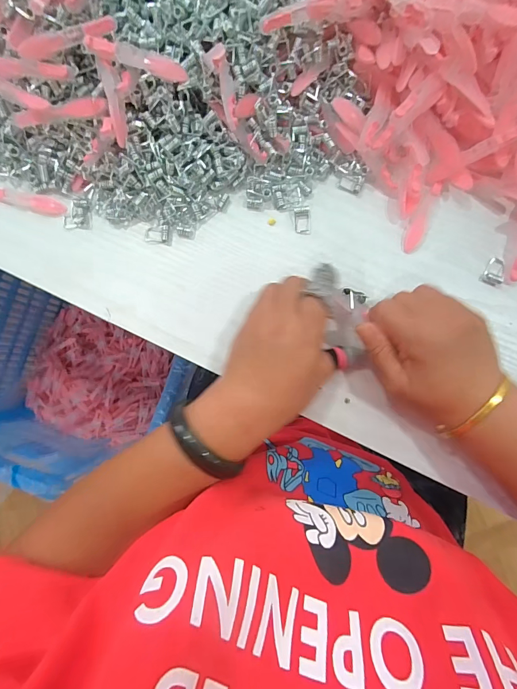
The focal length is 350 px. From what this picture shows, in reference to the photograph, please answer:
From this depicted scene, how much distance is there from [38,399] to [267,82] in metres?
0.943

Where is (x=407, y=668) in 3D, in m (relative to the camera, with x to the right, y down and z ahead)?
(0.076, 0.165, 0.179)

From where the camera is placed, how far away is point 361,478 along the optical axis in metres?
0.361

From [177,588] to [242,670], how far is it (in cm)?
4.6

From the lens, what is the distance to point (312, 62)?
303 mm

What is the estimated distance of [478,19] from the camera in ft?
0.870

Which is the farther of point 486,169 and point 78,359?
point 78,359

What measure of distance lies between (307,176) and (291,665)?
1.137 ft

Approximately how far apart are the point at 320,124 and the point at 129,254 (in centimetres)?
20.7

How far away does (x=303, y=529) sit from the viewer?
0.738 ft

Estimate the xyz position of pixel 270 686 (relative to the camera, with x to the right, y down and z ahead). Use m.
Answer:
(0.006, 0.160, 0.165)

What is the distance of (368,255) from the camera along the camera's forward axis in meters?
0.318

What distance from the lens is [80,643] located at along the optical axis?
165 millimetres

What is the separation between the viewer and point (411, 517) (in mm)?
333

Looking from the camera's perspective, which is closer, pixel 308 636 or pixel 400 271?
pixel 308 636

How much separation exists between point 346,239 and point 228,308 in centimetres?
12.4

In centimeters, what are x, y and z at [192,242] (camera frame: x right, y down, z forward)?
(-6.1, -9.4, 32.4)

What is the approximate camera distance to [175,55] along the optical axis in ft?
0.951

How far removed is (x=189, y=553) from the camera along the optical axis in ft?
0.628

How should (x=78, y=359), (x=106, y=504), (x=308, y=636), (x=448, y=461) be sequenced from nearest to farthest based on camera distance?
(x=308, y=636), (x=106, y=504), (x=448, y=461), (x=78, y=359)

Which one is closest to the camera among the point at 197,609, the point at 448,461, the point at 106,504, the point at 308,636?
the point at 197,609

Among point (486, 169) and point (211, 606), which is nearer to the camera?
point (211, 606)

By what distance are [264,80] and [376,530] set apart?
1.194 feet
